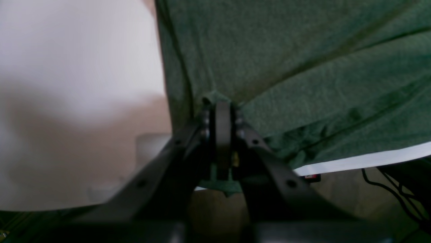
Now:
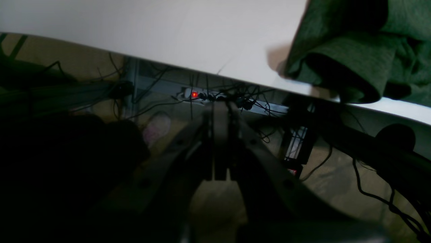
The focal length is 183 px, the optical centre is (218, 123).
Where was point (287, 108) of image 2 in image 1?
hidden
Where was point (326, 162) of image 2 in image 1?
hidden
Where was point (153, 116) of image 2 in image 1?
hidden
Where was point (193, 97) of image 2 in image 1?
hidden
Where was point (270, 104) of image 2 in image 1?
hidden
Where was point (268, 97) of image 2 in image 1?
hidden
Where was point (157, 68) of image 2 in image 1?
hidden
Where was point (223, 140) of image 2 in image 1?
on the gripper
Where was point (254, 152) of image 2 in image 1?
on the gripper
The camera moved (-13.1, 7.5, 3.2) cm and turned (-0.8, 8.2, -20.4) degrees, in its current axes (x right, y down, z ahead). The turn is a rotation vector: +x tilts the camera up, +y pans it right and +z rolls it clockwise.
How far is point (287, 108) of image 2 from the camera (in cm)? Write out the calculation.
Match in image 1: hidden, so can't triangulate
Estimated depth ~ 85.0 cm
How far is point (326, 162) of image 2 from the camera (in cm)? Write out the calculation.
Match in image 1: hidden, so can't triangulate
Estimated depth ~ 99.4 cm
